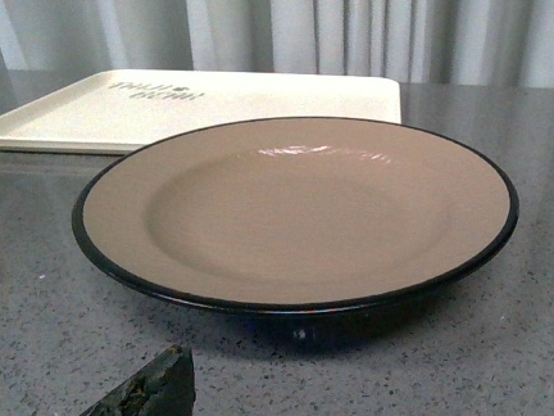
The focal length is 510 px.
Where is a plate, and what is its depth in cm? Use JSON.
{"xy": [289, 215], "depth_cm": 30.7}
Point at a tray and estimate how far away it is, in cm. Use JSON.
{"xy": [114, 112], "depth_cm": 54.0}
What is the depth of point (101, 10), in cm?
67.3
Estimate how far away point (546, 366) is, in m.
0.226
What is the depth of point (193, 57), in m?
0.702
